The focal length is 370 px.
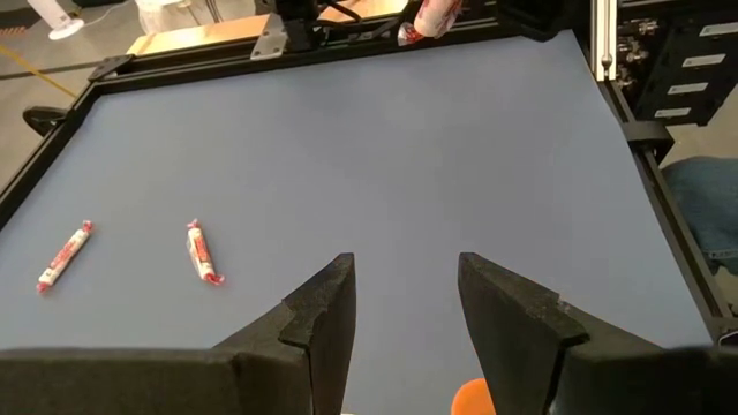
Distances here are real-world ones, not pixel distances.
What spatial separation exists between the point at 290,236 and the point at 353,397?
0.162 meters

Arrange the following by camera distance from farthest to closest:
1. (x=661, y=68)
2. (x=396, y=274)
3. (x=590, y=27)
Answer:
(x=661, y=68) > (x=590, y=27) > (x=396, y=274)

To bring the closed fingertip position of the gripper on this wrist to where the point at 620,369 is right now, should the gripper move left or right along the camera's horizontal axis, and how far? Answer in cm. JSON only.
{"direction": "right", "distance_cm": 2.1}

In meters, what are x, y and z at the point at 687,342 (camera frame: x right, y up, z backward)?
(0.214, -0.089, -0.251)

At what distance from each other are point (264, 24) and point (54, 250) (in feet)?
1.417

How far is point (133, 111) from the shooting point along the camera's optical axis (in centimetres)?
56.7

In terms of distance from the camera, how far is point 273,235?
0.374m

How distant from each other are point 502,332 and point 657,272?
0.913 ft

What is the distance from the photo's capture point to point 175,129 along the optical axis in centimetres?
51.6

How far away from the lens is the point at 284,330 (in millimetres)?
63

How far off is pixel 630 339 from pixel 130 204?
1.662ft

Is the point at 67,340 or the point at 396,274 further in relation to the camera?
the point at 67,340

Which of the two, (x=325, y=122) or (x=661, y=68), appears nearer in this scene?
(x=325, y=122)

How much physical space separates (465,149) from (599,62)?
0.187 m

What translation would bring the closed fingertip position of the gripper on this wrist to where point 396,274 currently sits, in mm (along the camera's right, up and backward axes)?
(11, -36, -214)

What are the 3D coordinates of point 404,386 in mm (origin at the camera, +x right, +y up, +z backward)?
(23, -127, -271)

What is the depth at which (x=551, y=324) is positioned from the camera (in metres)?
0.065

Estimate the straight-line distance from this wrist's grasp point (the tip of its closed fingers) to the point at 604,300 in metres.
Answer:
0.240

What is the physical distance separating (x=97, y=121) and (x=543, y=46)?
2.131 ft

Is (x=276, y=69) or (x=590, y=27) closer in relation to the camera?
(x=590, y=27)

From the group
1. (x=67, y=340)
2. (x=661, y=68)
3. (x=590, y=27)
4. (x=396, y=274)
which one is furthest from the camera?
(x=661, y=68)

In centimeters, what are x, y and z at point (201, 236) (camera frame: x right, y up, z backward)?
(-17.5, -2.6, -38.3)

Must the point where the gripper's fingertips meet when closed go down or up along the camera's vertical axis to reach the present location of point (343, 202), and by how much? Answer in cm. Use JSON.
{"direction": "up", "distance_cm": 2.8}

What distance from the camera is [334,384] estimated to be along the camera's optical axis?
7.8cm

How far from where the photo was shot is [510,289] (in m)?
0.080

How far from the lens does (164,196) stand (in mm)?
441

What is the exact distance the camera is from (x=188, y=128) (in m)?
0.511
